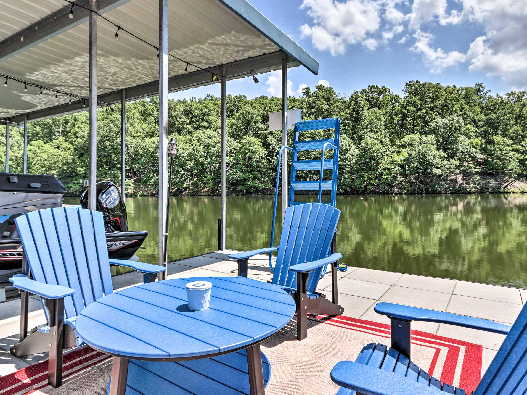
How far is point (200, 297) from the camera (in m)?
1.457
